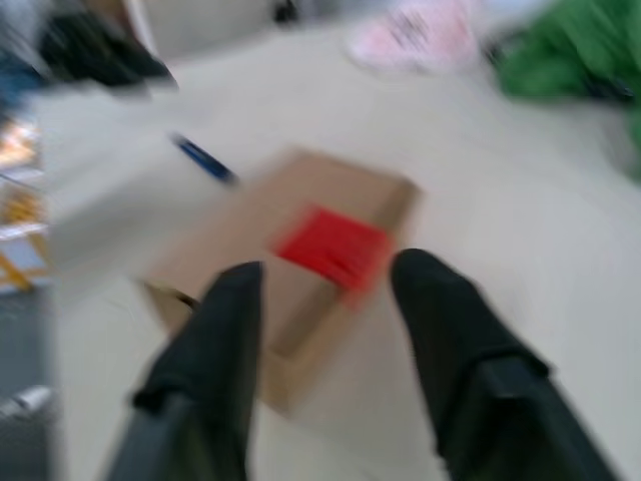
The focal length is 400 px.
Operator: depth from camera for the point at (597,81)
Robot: about 42.4 centimeters
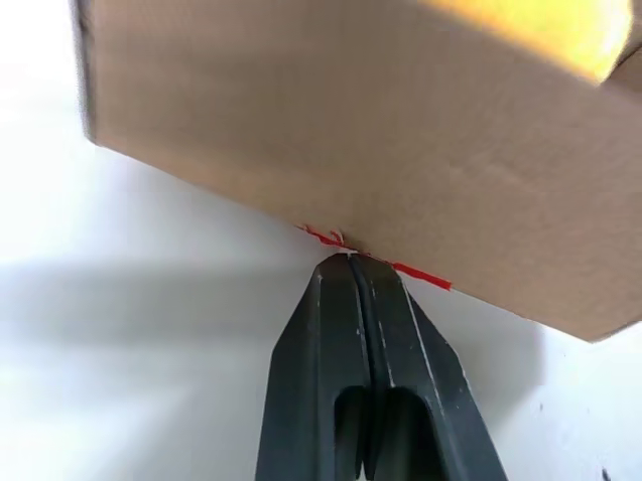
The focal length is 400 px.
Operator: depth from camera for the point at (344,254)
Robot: about 7.7 centimeters
